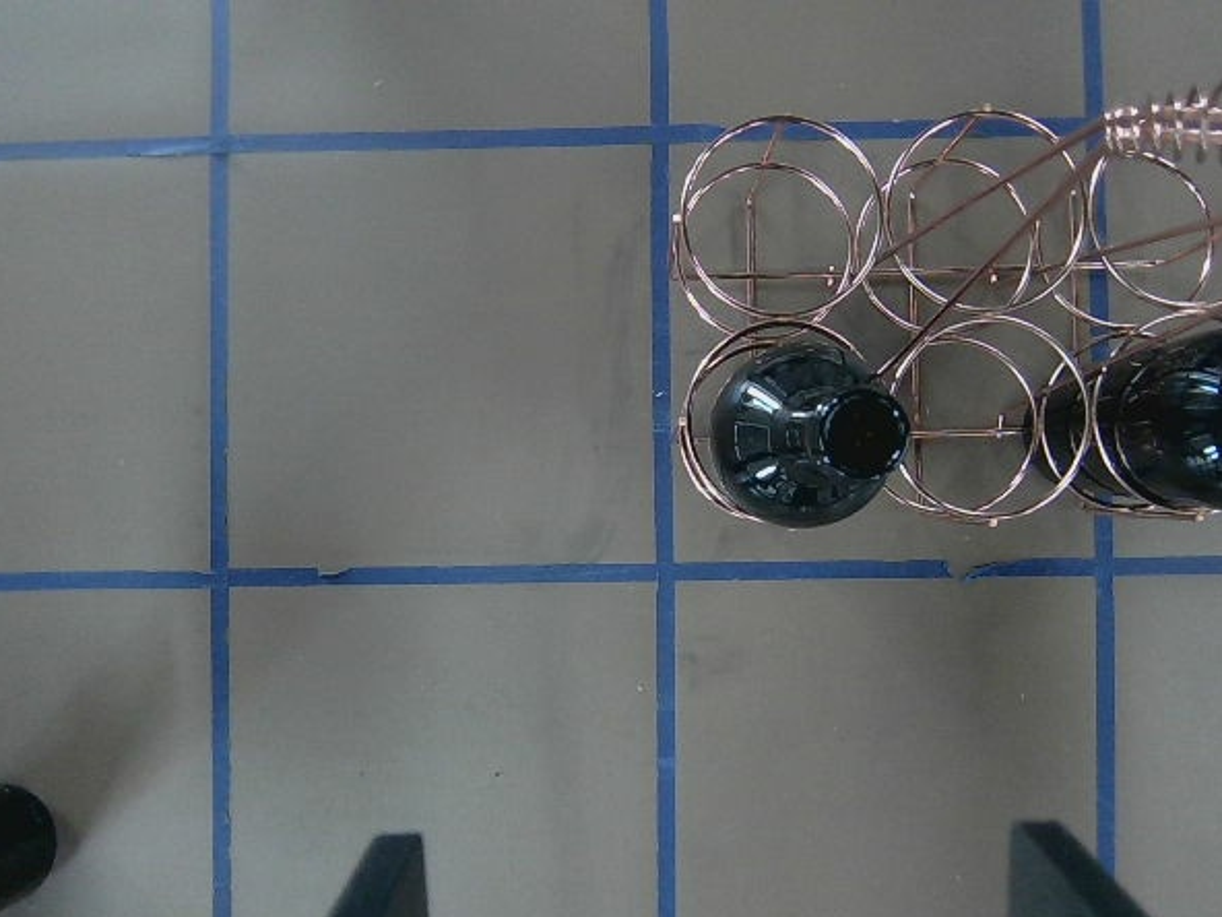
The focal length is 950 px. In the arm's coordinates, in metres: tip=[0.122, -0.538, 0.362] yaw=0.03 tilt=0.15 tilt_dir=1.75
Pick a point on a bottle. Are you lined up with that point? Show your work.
Bottle: pixel (808, 432)
Going straight down, the gripper lands at: (681, 639)
Offset right in the picture ≈ 0.036 m
Offset up in the picture ≈ 0.083 m
Picture right, in the arm's axes = (cos(yaw), sin(yaw)) = (cos(0.03), sin(0.03)) = (1.000, 0.030)
Picture up, in the arm's axes = (-sin(yaw), cos(yaw)) = (-0.030, 1.000)
Move = offset right · picture right + offset up · picture up = 0.036 · (1.000, 0.030) + 0.083 · (-0.030, 1.000) = (0.034, 0.084) m
New position = tip + move = (0.122, -0.538) + (0.034, 0.084) = (0.156, -0.454) m
Length of the move = √(0.034² + 0.084²) = 0.091 m
Lined up (within 0.02 m)? 0.091 ≥ 0.02, so no
